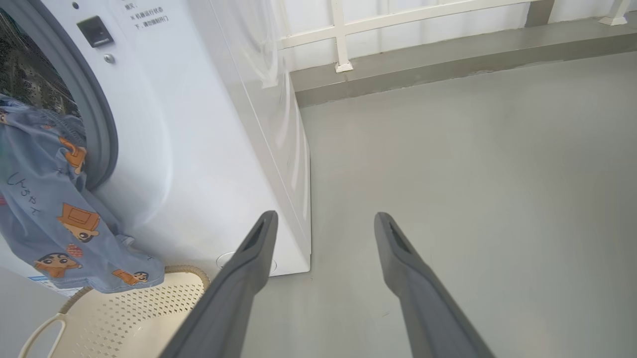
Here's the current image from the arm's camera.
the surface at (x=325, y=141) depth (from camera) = 75.2 centimetres
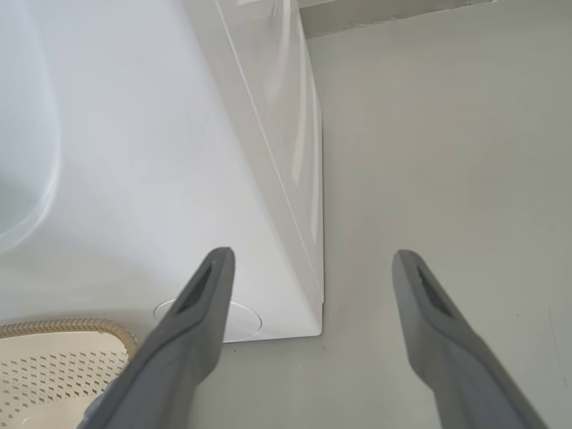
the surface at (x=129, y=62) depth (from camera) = 18.5 centimetres
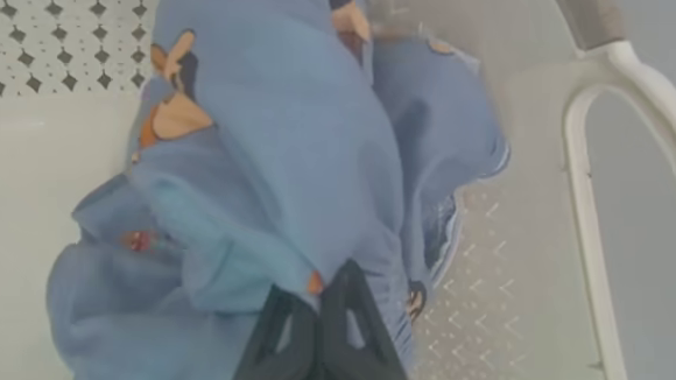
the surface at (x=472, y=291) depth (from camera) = 18.0 centimetres
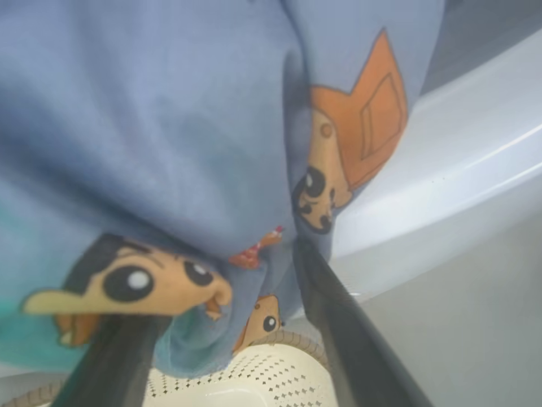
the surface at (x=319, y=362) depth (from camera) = 22.7 centimetres
